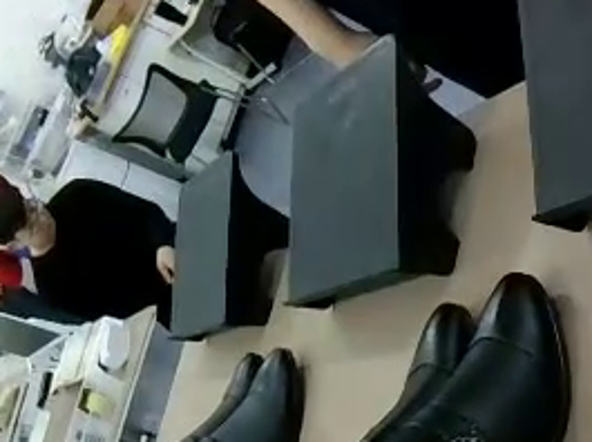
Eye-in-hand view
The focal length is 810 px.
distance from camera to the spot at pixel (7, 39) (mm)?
It's about 6413 mm away.

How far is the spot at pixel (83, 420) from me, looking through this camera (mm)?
It's about 2163 mm away.

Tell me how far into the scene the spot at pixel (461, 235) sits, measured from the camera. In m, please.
0.757 m.

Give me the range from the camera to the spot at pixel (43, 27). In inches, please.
I'd say 249.3 in.

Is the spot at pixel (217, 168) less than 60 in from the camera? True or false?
True

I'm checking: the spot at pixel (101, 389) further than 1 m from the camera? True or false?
True

